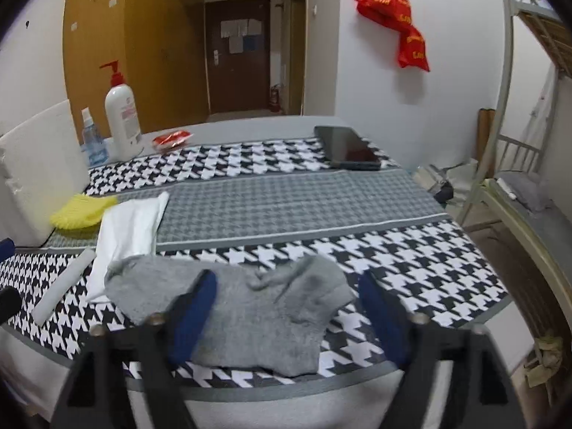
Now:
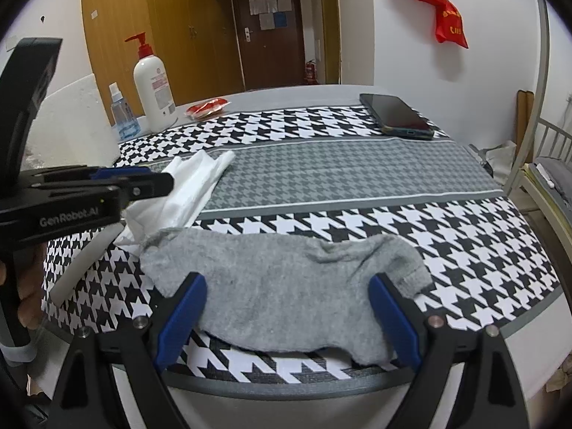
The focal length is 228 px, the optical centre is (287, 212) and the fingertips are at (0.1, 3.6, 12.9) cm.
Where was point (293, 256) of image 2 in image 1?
[234, 284]
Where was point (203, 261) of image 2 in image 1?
[159, 283]
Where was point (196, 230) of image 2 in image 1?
[152, 256]
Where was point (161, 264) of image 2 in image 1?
[123, 290]
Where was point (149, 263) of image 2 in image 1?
[112, 289]
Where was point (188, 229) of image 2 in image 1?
[145, 256]
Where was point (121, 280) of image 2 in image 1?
[97, 304]
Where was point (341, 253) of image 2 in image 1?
[267, 279]
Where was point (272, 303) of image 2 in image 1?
[215, 325]
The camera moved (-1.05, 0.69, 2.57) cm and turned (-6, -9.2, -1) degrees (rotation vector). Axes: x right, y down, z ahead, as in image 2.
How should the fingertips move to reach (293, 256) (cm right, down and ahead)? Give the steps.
Match in image 1: (234, 284)
Lens distortion: too large to triangulate
Depth by eye ≈ 12.9 cm
Right of the camera = (x − centre x) × depth / focal length = (293 − 287) × 12.9 / 228 = 0.3 cm
Down from the camera = (y − centre y) × depth / focal length = (256 − 212) × 12.9 / 228 = 2.5 cm
Offset = (right, down, depth) − fingertips = (0.3, 2.5, 12.9) − (0.1, 3.6, 12.9) = (0.2, -1.1, 0.0) cm
Would closing now pinch that exact spot? maybe
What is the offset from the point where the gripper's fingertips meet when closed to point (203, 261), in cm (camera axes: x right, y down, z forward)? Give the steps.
Match in image 1: (159, 283)
Lens distortion: too large to triangulate
Depth by eye ≈ 12.9 cm
Right of the camera ≈ -5.0 cm
Down from the camera ≈ 3.0 cm
Offset = (right, down, depth) − fingertips = (-5.0, 3.0, 12.9) − (0.1, 3.6, 12.9) = (-5.1, -0.6, 0.0) cm
Would closing now pinch that exact spot? no
